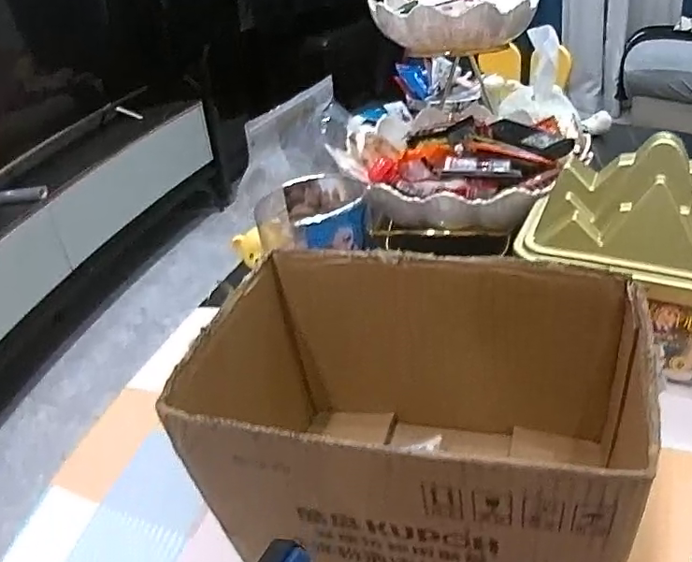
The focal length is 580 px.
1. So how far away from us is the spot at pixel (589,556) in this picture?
218 millimetres
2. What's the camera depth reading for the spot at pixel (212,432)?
256 millimetres
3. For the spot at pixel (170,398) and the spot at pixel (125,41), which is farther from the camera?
The spot at pixel (125,41)
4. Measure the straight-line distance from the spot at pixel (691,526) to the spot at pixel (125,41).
2004 millimetres
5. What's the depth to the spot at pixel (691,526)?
299 millimetres
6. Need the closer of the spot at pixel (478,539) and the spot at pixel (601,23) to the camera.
The spot at pixel (478,539)
